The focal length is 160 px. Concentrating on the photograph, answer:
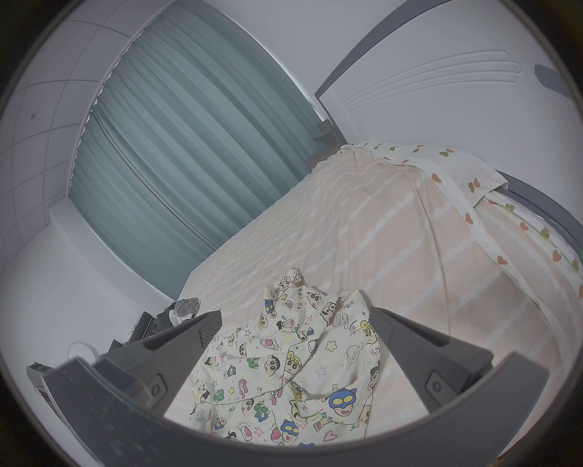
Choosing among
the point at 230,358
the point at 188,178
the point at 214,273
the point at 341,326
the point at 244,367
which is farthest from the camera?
the point at 188,178

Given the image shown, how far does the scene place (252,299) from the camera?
1.750 feet

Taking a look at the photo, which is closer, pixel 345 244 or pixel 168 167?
pixel 345 244

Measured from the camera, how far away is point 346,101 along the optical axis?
2.064 feet

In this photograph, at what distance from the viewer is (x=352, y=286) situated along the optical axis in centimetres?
30.5

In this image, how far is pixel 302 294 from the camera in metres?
0.383

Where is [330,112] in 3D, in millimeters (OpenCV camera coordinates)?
(265, -819, 892)

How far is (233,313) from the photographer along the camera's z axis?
550 mm

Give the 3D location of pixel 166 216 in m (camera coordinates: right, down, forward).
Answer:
(-1.429, -0.200, 1.500)

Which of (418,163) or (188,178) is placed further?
(188,178)

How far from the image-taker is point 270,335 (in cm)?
36.5

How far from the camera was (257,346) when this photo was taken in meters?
0.358

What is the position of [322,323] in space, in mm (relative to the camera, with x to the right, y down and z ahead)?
(62, 177, 281)

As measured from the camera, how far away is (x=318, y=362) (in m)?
0.247

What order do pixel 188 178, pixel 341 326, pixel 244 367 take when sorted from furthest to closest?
pixel 188 178 → pixel 244 367 → pixel 341 326

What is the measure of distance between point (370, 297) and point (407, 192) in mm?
226

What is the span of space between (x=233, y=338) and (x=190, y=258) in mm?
1796

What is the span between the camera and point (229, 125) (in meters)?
1.153

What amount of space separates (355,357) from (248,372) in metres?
0.277

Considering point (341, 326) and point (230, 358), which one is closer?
point (341, 326)

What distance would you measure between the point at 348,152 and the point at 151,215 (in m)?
2.088

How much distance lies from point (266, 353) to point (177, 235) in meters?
1.875

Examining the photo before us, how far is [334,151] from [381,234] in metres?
1.058
